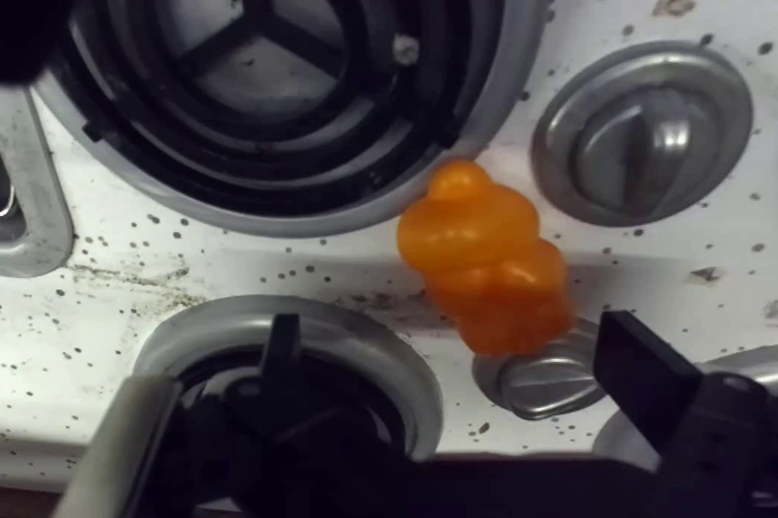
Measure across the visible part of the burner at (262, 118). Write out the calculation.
Physical span ≈ 12.3 cm
Endpoints: (59, 118), (504, 118)
Span in pixels = 504 - 59 = 445 px
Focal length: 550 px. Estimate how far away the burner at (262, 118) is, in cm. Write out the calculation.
Depth = focal length · physical span / span in pixels = 550 · 12.3 / 445 = 15.2 cm
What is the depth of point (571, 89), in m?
0.142
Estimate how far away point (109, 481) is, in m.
0.084
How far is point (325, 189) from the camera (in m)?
0.158
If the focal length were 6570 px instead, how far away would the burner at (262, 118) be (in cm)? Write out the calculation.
Depth = focal length · physical span / span in pixels = 6570 · 12.3 / 445 = 181.6 cm
